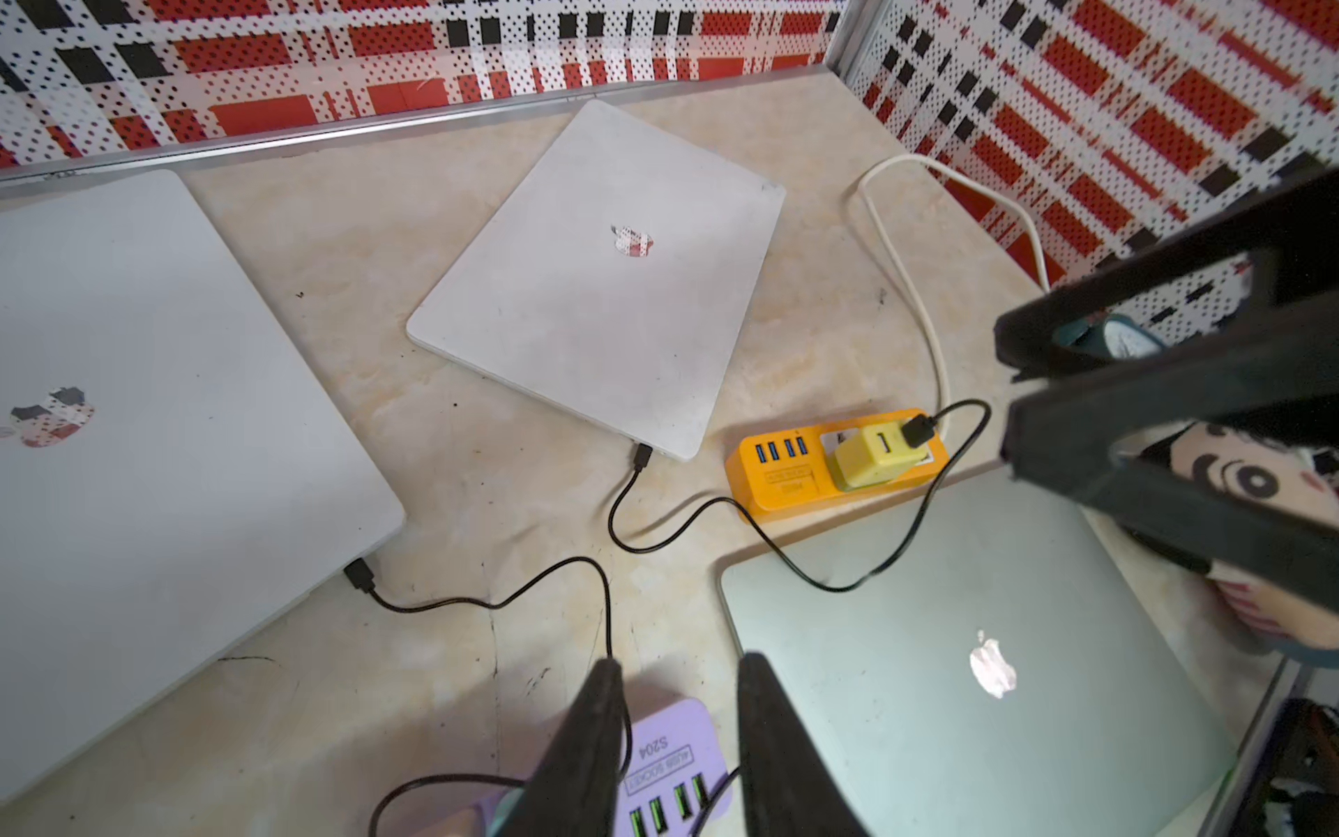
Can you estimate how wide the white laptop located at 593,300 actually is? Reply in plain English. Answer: Somewhere near 212 millimetres.
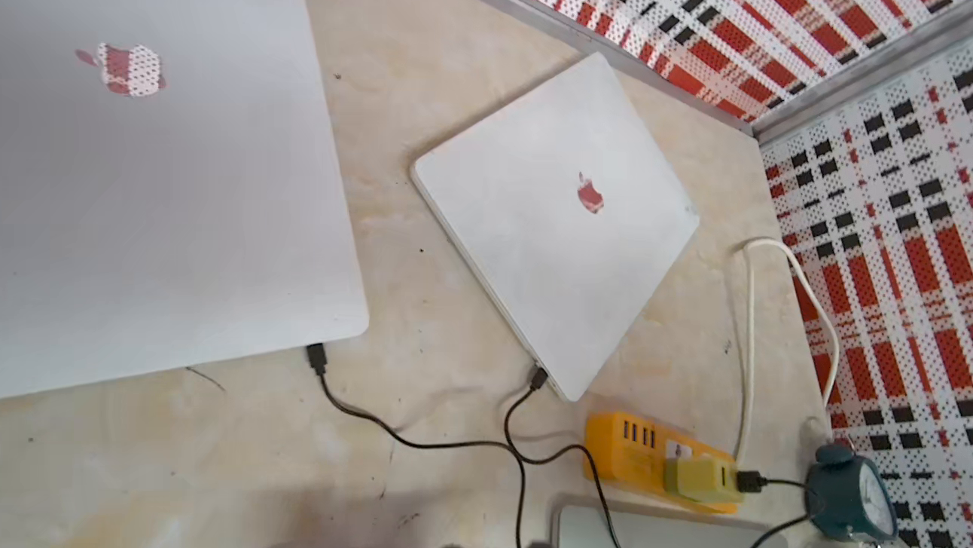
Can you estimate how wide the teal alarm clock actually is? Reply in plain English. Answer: Somewhere near 83 millimetres.
